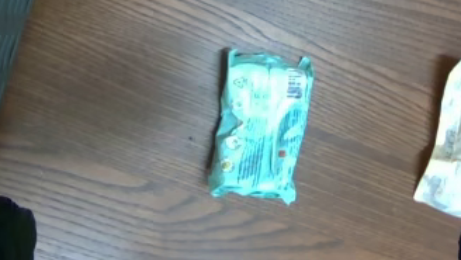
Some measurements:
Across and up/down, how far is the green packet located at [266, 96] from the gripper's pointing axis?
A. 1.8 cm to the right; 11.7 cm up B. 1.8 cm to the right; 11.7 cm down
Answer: B.
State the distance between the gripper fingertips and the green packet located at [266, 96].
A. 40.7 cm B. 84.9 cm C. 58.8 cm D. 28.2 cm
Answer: D.
